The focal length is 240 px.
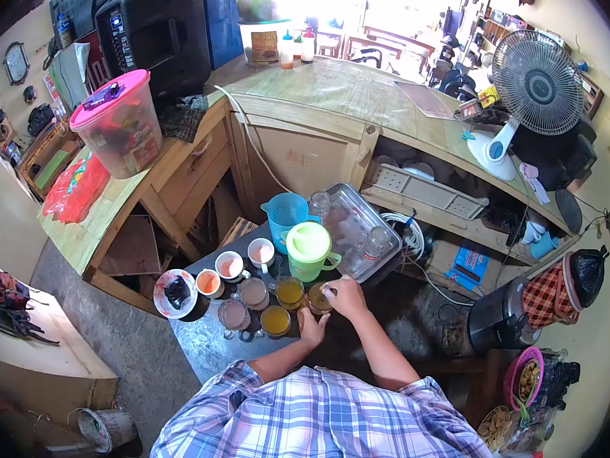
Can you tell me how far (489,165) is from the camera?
2.088 feet

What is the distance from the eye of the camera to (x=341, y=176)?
3.167ft

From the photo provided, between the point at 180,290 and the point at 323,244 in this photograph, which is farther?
the point at 180,290

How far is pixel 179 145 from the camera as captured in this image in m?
0.631

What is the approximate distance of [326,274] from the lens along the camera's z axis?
2.359 ft

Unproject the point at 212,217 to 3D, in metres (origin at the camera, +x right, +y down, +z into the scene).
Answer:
(-0.429, -0.053, 1.032)

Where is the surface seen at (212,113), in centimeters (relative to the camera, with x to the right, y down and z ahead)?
(-33.6, -41.7, 73.3)

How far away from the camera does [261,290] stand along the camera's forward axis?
0.603 metres

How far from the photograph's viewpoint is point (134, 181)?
52.1cm

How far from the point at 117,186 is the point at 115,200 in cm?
4.2

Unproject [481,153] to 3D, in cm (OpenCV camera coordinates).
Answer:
(65.7, -27.7, 65.8)

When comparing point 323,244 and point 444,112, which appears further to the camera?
point 444,112

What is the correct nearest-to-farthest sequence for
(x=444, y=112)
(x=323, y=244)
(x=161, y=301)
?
(x=323, y=244), (x=161, y=301), (x=444, y=112)

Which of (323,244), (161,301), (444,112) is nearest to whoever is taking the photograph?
(323,244)

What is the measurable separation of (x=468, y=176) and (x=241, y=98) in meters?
1.154

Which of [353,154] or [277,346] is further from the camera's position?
[353,154]

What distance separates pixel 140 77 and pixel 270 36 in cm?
63.1

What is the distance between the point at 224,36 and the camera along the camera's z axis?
88.2 cm

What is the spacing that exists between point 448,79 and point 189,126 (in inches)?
144.93

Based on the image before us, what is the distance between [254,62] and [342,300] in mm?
1096

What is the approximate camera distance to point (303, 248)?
56.3 cm

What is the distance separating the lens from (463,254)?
4.170 ft

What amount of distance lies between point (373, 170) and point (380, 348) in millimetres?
702
